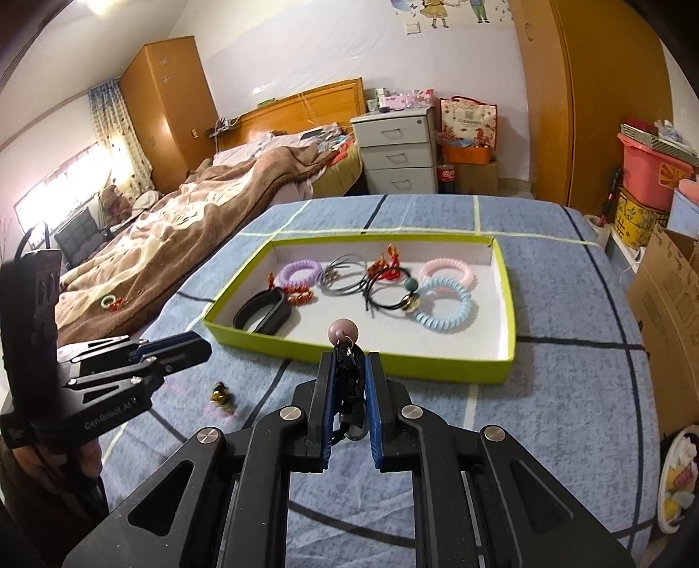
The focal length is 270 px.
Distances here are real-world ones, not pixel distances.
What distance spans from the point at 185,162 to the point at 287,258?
7.196 ft

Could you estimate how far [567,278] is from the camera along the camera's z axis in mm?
213

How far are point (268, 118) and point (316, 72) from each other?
1.726ft

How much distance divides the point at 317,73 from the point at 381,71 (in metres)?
0.463

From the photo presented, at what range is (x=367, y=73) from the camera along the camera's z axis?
1.314 meters

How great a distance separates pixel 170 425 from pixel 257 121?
2.230 m

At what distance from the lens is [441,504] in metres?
0.042

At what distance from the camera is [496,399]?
15.7cm

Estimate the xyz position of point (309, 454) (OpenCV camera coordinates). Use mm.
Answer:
(-10, 43, 63)

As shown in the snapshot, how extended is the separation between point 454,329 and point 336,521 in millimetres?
170

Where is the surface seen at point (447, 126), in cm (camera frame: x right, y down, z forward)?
(57.4, -96.2, 126.1)

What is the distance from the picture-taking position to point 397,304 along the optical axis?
229 mm

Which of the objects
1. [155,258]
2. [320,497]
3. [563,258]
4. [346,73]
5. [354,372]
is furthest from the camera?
[346,73]

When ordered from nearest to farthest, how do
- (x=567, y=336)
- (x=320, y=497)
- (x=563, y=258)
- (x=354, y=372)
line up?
(x=354, y=372)
(x=320, y=497)
(x=567, y=336)
(x=563, y=258)

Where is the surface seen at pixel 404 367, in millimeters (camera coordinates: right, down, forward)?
(39, 51, 179)

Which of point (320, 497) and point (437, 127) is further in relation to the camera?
point (437, 127)

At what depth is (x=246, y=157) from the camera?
161.9 cm

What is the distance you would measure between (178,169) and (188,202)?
1.026 meters

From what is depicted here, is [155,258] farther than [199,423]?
Yes

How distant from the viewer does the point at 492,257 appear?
0.817 ft

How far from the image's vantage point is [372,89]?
1387mm

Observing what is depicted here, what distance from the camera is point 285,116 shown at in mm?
1642

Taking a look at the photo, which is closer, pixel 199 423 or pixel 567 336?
pixel 567 336
